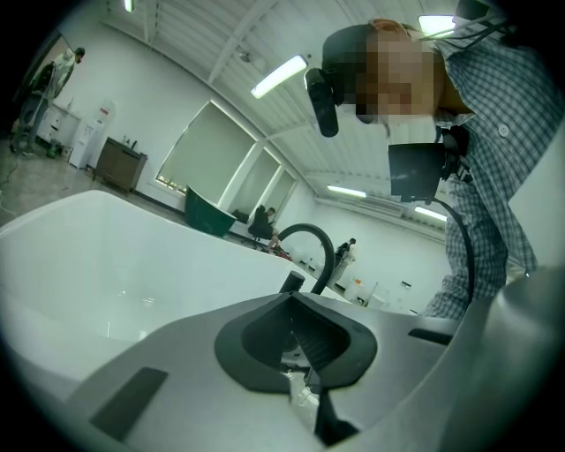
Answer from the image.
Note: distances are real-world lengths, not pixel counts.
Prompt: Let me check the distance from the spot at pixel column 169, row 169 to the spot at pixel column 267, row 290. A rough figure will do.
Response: 3.2 m.

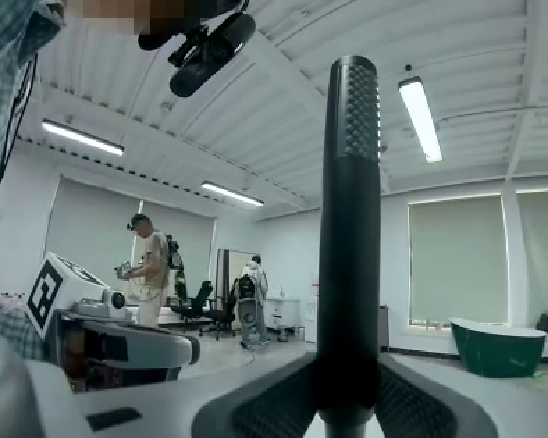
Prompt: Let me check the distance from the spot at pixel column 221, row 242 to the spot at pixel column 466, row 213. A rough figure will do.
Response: 5.3 m.

